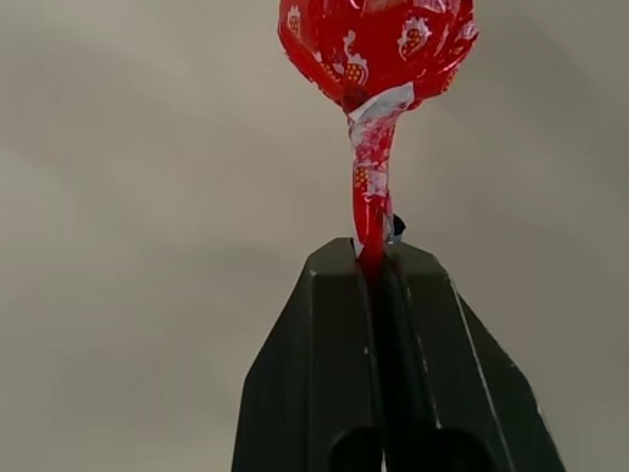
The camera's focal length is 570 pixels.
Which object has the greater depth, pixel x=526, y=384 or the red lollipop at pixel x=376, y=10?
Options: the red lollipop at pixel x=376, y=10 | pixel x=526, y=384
the red lollipop at pixel x=376, y=10

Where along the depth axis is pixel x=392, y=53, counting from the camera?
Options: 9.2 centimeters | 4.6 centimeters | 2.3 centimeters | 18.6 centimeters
9.2 centimeters

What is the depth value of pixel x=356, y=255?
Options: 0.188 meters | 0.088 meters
0.088 meters

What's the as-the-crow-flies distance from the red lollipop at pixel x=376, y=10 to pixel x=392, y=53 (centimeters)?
0.7 centimeters

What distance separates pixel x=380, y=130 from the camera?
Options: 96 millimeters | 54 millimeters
96 millimeters

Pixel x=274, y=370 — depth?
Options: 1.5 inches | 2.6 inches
2.6 inches

